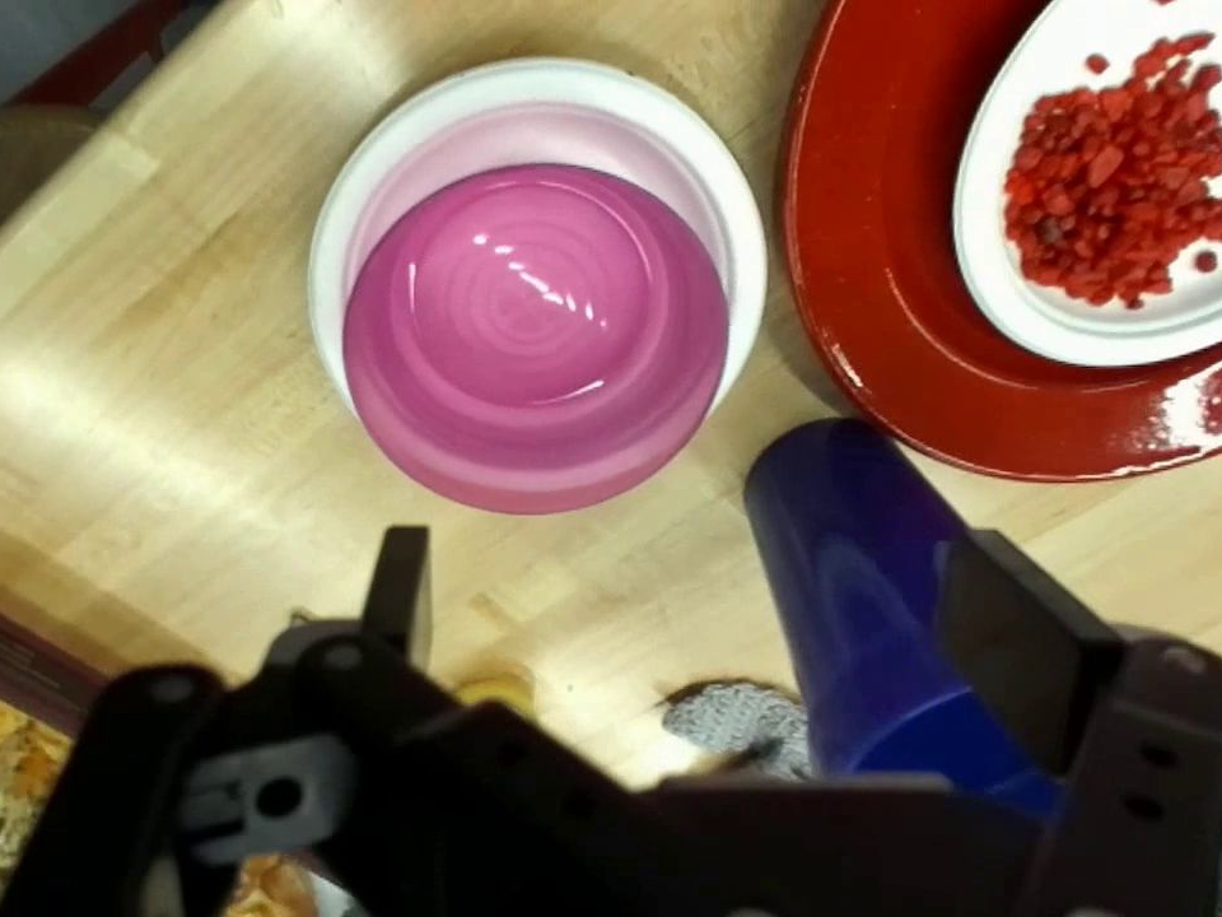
> Which direction on screen, down or up, brings the blue cup to the purple bowl seen at (535, 310)? Answer in JSON.
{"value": "up"}
> Which way must the purple bowl seen at (535, 310) move to reach the blue cup, left or right? Answer in JSON.
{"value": "right"}
> Is the purple bowl seen at (535, 310) over 5.9 cm wide? Answer in JSON.
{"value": true}
> in the image, relative to the purple bowl seen at (535, 310), is the red plate seen at (1004, 412) left or right? Answer in JSON.
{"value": "right"}
